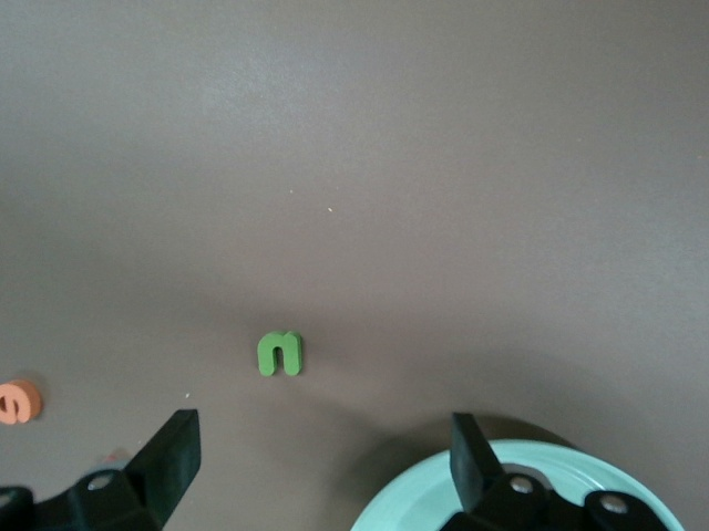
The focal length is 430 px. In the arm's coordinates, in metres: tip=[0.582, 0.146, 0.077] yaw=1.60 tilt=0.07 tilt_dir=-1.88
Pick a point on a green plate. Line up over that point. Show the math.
Green plate: pixel (433, 503)
Going straight down, the gripper lands at: (347, 357)
Error right in the image ≈ 0.050 m
Error up in the image ≈ -0.083 m
Image right, in the arm's axes = (cos(yaw), sin(yaw)) = (cos(1.60), sin(1.60)) = (-0.029, 1.000)
Image up, in the arm's axes = (-sin(yaw), cos(yaw)) = (-1.000, -0.029)
Move = error right × image right + error up × image up = 0.050 × (-0.029, 1.000) + (-0.083) × (-1.000, -0.029) = (0.082, 0.052) m
Target = tip + move = (0.582, 0.146) + (0.082, 0.052) = (0.664, 0.198) m
Distance to move = √(0.082² + 0.052²) = 0.097 m
Lined up to begin with (within 0.02 m)? 0.097 ≥ 0.02, so no
